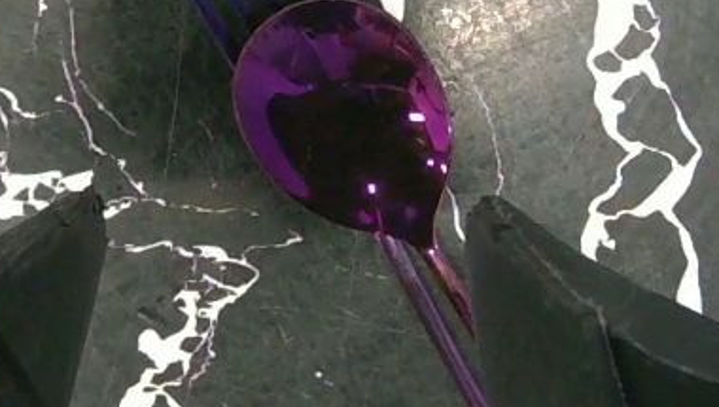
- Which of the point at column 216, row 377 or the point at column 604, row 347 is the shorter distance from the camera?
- The point at column 604, row 347.
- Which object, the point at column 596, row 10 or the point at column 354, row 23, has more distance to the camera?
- The point at column 596, row 10.
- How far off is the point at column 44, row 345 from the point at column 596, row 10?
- Approx. 4.9 inches.
